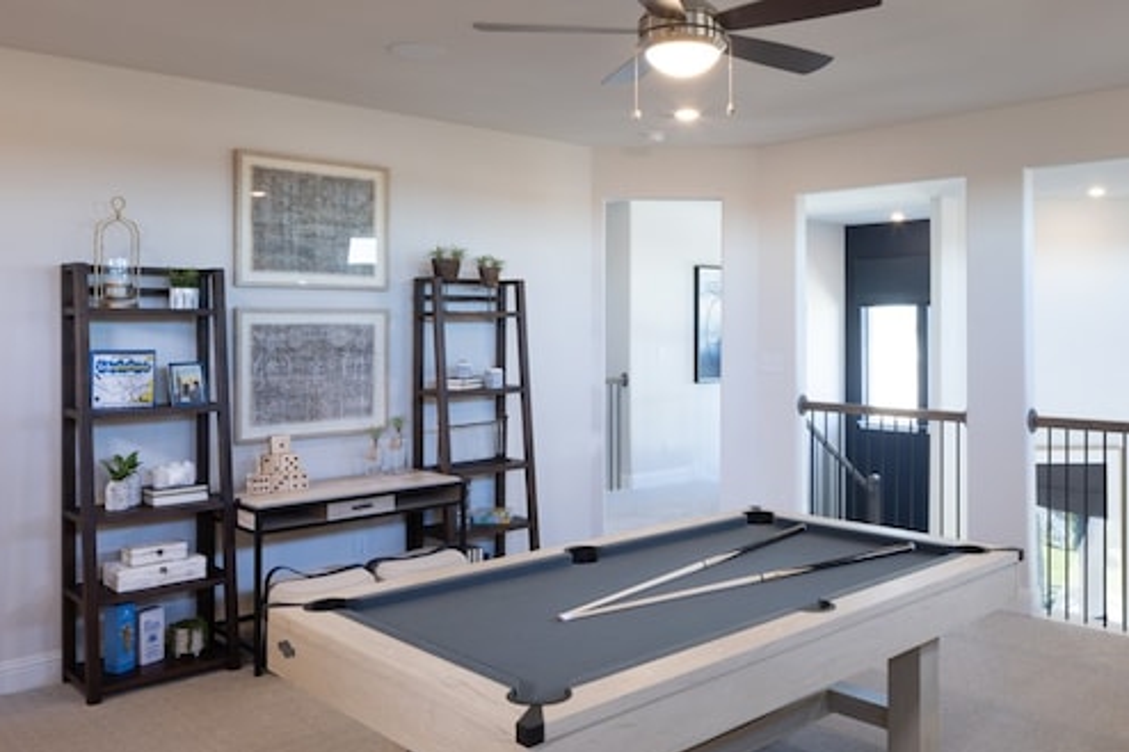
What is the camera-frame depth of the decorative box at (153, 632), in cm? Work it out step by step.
Edges: (151, 606), (151, 665)
Actual size across the line of sight: about 25.3 cm
Size in the image = 665 - 606 = 59 px
Focal length: about 1010 px
Distance = focal length * actual size / size in the image = 1010 * 25.3 / 59 = 433.1 cm
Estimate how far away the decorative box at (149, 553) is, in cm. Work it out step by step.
Edges: (119, 558), (188, 548)
Actual size across the line of sight: about 29.2 cm
Size in the image = sqrt((188 - 119)^2 + (558 - 548)^2) = 70 px
Distance = focal length * actual size / size in the image = 1010 * 29.2 / 70 = 421.3 cm
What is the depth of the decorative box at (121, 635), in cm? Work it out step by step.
Edges: (118, 604), (118, 676)
Actual size across the line of sight: about 29.9 cm
Size in the image = 676 - 604 = 72 px
Distance = focal length * actual size / size in the image = 1010 * 29.9 / 72 = 419.4 cm
